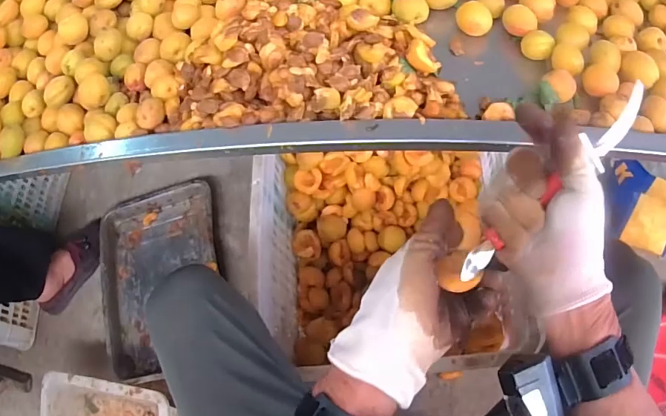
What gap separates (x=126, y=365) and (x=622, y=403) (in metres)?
0.890

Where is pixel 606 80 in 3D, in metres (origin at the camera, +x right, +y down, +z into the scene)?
(0.312, -0.160, 0.450)

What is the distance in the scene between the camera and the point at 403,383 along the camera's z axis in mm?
276

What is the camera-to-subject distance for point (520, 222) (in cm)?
28.3

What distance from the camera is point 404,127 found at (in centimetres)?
42.1

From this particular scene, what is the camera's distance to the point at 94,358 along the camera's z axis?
859 mm

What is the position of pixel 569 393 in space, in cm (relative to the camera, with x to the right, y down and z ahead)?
(15.6, 12.3, 25.5)

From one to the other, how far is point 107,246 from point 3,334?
34.0 cm

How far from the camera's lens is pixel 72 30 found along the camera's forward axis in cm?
55.0

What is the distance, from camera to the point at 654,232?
745 mm

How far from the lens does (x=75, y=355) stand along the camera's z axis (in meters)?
0.872

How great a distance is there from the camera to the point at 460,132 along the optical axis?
0.404 m

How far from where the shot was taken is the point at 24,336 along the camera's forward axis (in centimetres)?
88.6

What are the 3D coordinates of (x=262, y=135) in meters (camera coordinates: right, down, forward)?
(-0.071, -0.072, 0.443)

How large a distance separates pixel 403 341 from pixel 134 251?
0.838 meters
